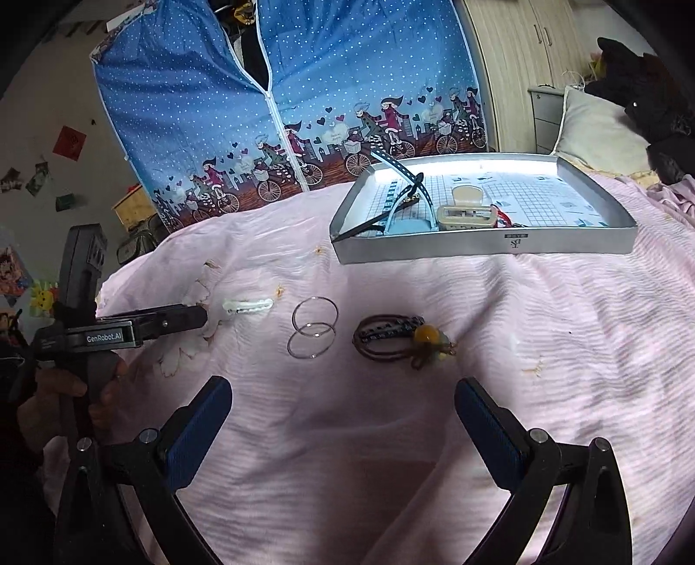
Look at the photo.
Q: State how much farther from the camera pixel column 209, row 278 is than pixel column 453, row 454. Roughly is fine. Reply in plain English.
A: In this image, pixel column 209, row 278 is behind pixel column 453, row 454 by roughly 9 in.
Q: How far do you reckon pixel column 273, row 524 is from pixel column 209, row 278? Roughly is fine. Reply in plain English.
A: Pixel column 273, row 524 and pixel column 209, row 278 are 12 in apart.
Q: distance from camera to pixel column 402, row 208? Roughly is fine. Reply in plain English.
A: The camera is separated from pixel column 402, row 208 by 13 in.
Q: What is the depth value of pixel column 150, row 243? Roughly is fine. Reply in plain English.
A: Pixel column 150, row 243 has a depth from the camera of 44 in.
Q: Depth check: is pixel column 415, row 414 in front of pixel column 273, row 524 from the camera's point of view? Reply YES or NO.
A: NO
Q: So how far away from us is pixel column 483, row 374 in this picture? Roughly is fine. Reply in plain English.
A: Relative to the camera, pixel column 483, row 374 sits at a depth of 5 in.
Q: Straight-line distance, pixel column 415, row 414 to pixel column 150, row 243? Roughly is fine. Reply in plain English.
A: The straight-line distance between pixel column 415, row 414 and pixel column 150, row 243 is 58 in.
